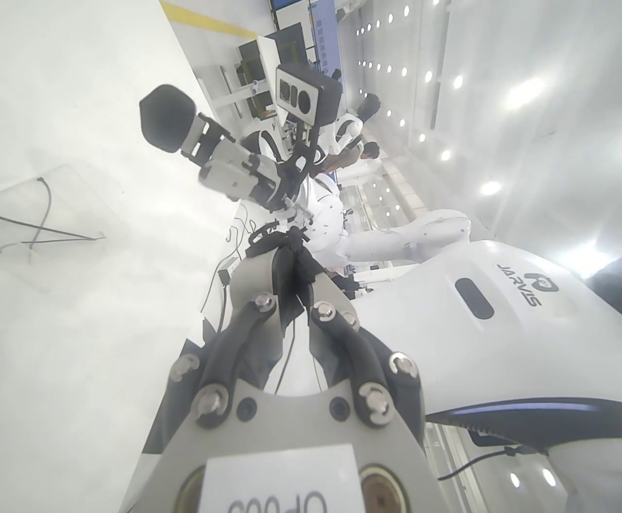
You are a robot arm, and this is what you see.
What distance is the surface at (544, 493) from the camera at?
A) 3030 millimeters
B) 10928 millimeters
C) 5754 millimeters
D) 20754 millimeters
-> A)
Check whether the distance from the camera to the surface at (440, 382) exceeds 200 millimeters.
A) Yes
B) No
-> A)
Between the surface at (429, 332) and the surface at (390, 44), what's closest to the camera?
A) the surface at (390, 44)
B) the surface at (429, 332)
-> B)
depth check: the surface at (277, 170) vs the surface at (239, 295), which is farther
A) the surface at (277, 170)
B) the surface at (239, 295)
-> A)
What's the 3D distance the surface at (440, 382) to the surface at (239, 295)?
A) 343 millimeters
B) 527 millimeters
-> A)
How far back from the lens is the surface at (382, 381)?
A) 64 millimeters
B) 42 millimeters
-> A)
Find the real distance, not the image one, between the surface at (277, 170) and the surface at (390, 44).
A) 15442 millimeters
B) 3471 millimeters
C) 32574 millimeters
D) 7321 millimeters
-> D)
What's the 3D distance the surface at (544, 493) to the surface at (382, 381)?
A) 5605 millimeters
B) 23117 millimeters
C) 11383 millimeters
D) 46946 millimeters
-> A)
